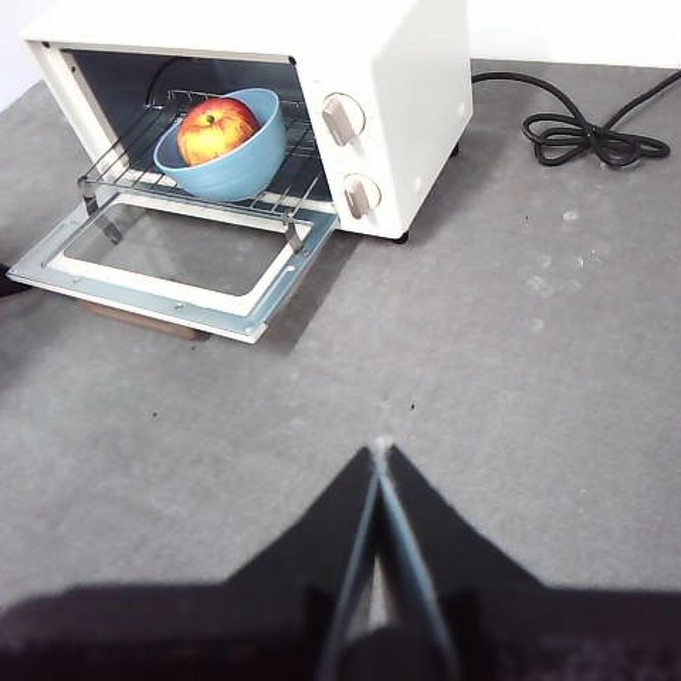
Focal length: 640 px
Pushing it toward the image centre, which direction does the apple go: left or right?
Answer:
right
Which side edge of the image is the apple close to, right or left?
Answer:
left
